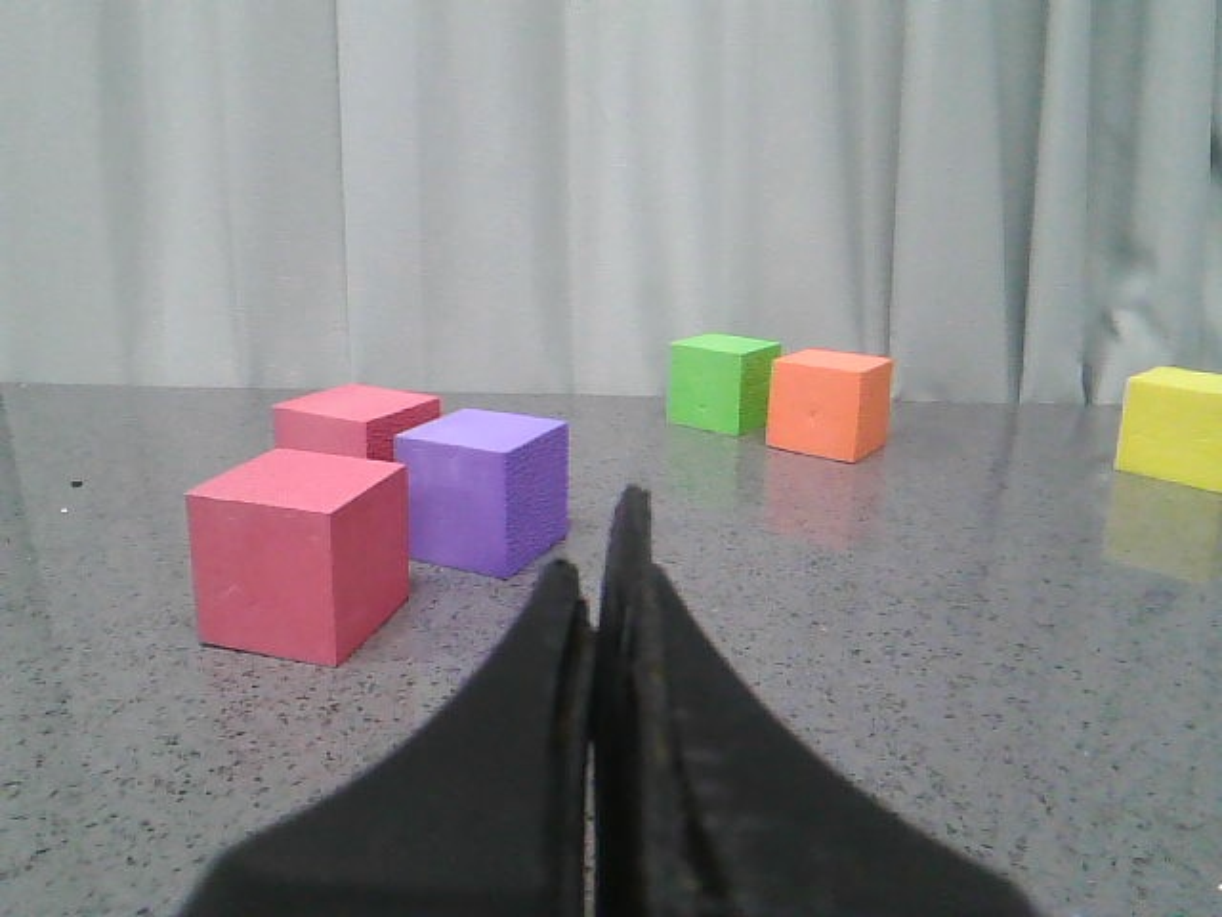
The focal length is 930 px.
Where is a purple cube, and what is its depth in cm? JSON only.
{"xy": [485, 469], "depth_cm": 41.3}
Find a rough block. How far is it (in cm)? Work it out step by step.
Pixel: (829, 405)
Endpoints: (770, 397), (889, 412)
Span in pixels = √((889 - 770)² + (412 - 397)²) = 120 px
Actual span ≈ 8.2 cm
Depth = focal length · actual span / span in pixels = 930 · 8.2 / 120 = 63.5 cm
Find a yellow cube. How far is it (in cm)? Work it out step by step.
Pixel: (1173, 405)
Endpoints: (1167, 480), (1184, 369)
Span in pixels = √((1184 - 1167)² + (480 - 369)²) = 112 px
Actual span ≈ 7.2 cm
Depth = focal length · actual span / span in pixels = 930 · 7.2 / 112 = 59.8 cm
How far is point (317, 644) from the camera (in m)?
0.346
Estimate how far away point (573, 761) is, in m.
0.087
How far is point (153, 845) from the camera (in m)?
0.256
